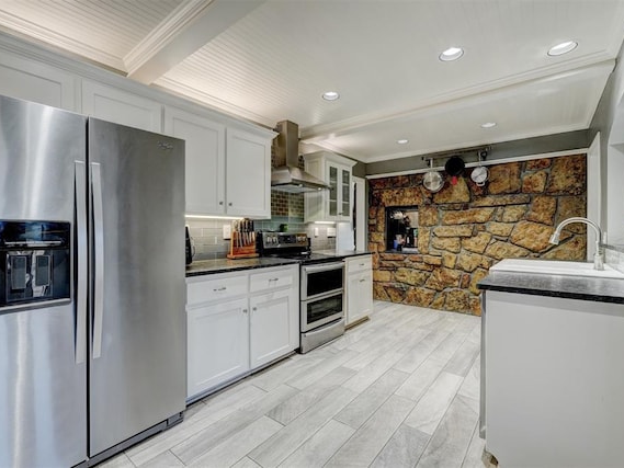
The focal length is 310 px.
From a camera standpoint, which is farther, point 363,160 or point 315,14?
point 363,160

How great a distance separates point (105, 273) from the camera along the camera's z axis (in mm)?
1573

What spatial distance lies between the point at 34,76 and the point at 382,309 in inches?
182

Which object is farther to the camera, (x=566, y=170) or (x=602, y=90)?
(x=566, y=170)

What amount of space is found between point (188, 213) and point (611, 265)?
326 centimetres

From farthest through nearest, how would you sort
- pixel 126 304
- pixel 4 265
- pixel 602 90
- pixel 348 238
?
pixel 348 238, pixel 602 90, pixel 126 304, pixel 4 265

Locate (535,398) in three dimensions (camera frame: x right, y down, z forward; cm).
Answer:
(105, 77, 146)

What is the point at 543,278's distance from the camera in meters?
1.75

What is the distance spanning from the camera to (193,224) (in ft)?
9.50

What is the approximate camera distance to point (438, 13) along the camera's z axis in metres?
1.90

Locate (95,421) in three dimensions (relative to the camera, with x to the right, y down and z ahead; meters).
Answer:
(-1.12, 0.97, 1.55)

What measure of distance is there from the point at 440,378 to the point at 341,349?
0.99m

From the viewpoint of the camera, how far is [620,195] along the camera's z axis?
244cm

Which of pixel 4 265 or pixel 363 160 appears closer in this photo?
pixel 4 265

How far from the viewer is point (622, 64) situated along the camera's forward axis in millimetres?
2116

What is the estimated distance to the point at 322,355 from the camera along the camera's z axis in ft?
9.94

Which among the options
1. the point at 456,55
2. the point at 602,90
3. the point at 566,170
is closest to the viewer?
the point at 456,55

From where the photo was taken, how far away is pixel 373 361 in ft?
9.54

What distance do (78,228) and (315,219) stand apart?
2.96 meters

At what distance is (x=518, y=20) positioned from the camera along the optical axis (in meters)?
1.97

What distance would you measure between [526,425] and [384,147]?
402cm

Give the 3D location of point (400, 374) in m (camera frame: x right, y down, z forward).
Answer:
(0.76, 1.20, 2.64)

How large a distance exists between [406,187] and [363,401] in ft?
12.1
